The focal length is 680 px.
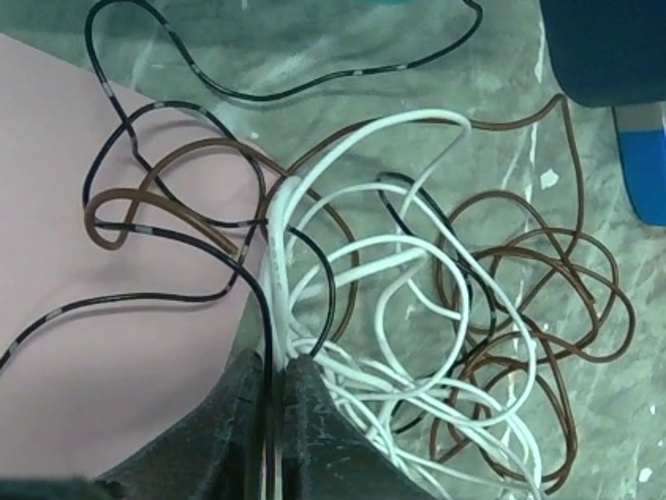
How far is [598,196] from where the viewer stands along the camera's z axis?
0.856ft

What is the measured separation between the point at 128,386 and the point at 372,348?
2.98 inches

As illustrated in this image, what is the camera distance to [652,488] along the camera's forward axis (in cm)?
29.6

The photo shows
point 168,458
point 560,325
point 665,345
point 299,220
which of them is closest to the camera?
point 168,458

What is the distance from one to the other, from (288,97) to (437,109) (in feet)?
0.169

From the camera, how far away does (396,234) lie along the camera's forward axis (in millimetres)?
212

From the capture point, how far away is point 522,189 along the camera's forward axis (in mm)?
241

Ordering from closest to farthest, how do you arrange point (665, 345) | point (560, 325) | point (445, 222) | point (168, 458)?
point (168, 458), point (445, 222), point (560, 325), point (665, 345)

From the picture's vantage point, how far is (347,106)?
0.203 metres

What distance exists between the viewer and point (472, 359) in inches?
9.03

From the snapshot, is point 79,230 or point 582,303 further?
point 582,303

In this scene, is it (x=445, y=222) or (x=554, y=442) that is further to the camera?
(x=554, y=442)

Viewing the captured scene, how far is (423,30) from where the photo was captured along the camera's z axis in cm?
21.4

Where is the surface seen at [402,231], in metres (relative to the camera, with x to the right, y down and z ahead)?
(0.022, -0.005, 0.216)

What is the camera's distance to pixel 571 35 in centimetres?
23.2

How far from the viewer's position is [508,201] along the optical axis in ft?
0.782

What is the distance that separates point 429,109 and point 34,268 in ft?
0.411

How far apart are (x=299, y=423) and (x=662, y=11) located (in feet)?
0.566

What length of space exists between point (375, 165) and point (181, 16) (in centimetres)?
7.0

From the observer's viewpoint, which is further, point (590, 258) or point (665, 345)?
point (665, 345)

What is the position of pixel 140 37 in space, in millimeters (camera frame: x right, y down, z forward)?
(-48, -53, 171)

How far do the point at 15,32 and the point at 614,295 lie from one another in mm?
227

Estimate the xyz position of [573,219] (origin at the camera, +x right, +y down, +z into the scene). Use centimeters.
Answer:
(8.8, -1.1, 25.5)
